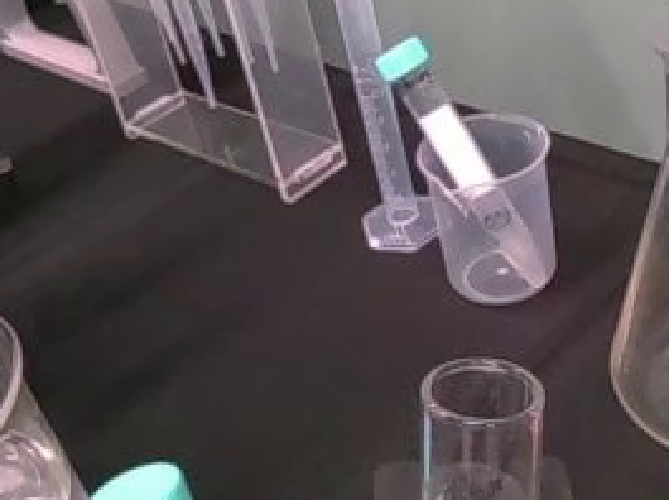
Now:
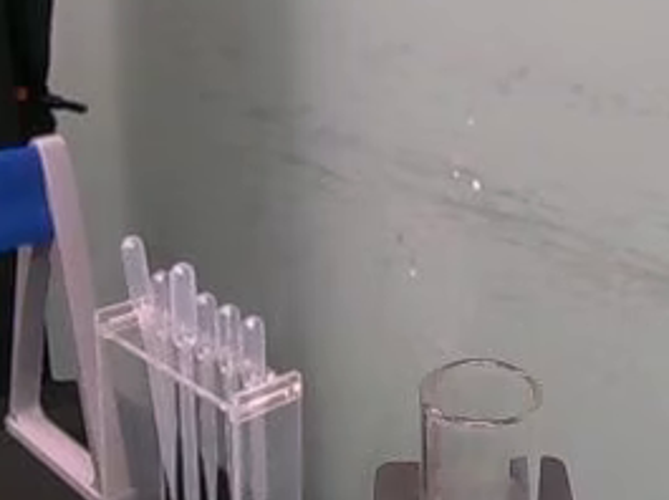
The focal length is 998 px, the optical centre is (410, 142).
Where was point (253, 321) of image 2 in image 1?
out of view
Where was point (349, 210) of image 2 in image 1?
out of view
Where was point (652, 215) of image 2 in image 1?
out of view
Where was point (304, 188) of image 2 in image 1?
out of view
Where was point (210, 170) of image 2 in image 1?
out of view
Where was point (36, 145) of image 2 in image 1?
out of view
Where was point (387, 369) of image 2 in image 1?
out of view
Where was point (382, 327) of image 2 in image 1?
out of view
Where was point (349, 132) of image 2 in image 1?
out of view
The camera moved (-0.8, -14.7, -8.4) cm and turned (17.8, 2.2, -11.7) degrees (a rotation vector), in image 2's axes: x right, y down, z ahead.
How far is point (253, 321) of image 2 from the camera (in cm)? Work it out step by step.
In image 1: out of view, so can't triangulate
Estimated depth ≈ 56.7 cm
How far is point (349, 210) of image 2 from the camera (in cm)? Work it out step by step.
In image 1: out of view, so can't triangulate
Estimated depth ≈ 109.9 cm
